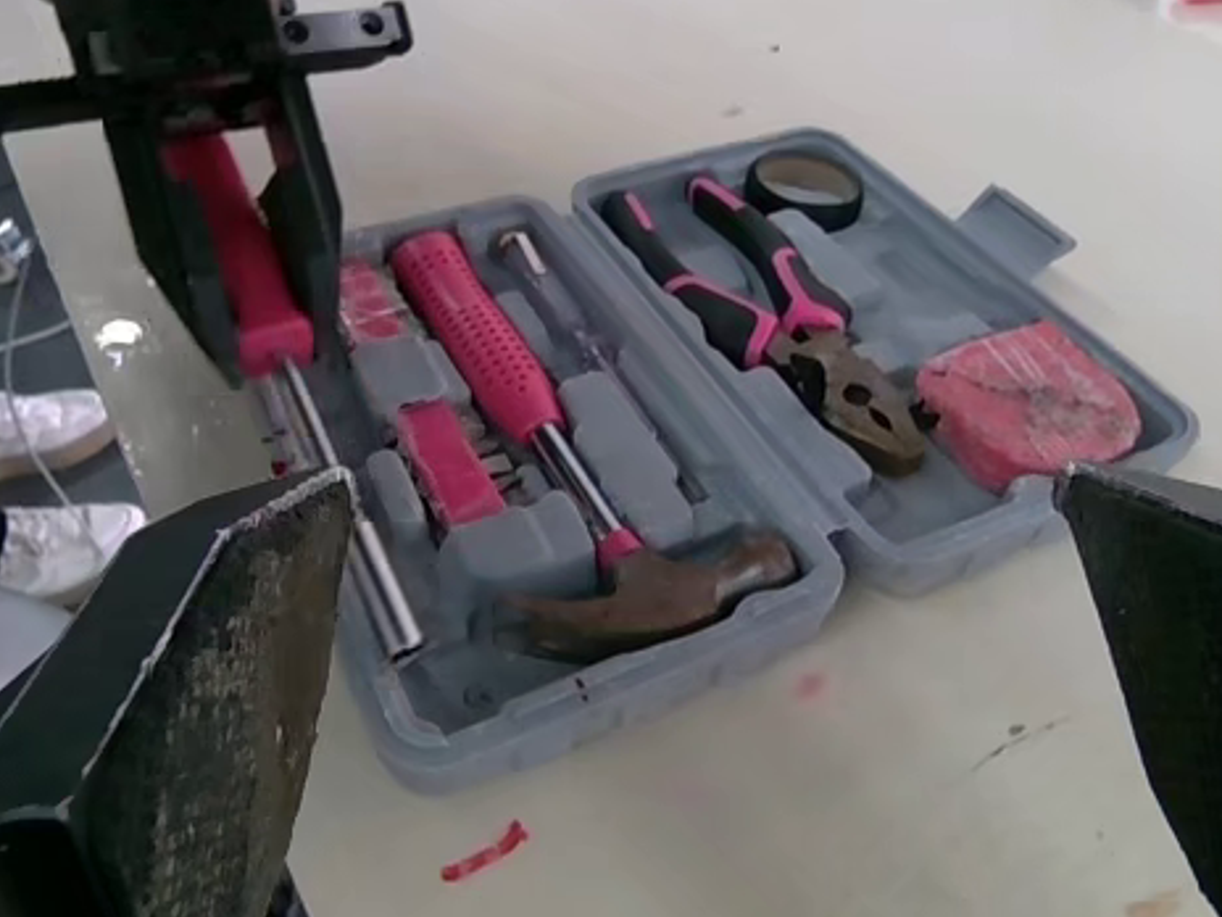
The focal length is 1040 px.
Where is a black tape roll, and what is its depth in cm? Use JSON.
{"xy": [804, 180], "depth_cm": 37.5}
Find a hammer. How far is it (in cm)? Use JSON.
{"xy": [664, 596], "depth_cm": 24.8}
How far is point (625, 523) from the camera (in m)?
0.27
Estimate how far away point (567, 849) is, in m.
0.22
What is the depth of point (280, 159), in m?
0.26
